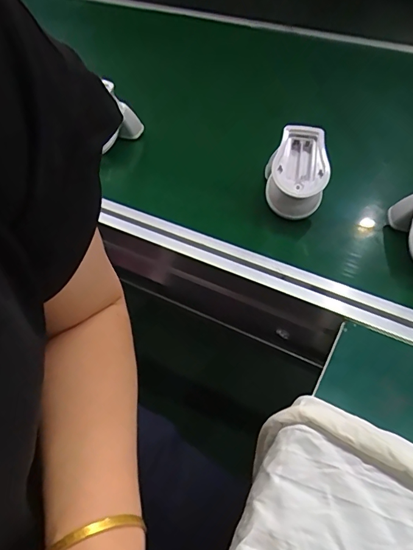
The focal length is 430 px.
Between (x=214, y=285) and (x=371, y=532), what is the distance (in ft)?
0.84

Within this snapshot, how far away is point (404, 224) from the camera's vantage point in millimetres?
470

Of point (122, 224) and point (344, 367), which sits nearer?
point (344, 367)

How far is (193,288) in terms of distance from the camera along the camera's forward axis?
18.81 inches

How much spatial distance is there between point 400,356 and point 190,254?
21.9 cm

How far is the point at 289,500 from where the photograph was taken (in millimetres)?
278

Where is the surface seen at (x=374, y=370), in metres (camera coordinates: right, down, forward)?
(0.142, 0.081, 0.363)

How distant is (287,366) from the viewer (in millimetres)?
426

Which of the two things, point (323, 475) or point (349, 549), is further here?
point (323, 475)

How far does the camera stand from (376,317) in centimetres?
39.3

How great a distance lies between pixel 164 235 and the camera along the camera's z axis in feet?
1.53

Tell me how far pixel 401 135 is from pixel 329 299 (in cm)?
27.9

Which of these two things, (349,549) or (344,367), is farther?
(344,367)

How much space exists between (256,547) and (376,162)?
58.6 centimetres

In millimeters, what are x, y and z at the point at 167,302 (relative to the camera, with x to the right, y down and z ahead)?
(-46, 33, 507)

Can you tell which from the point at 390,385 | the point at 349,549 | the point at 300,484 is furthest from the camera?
the point at 390,385

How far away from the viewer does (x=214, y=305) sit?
47.2 cm

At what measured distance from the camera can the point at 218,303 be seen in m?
0.47

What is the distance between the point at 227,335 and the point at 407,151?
1.102 ft

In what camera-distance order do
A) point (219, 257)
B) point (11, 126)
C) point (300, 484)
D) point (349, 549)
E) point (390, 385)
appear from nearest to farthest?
point (11, 126) → point (349, 549) → point (300, 484) → point (390, 385) → point (219, 257)

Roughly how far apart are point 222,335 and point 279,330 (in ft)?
0.24

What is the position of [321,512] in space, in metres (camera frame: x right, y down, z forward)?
(0.073, 0.151, 0.274)

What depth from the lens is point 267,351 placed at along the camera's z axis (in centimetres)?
44.0
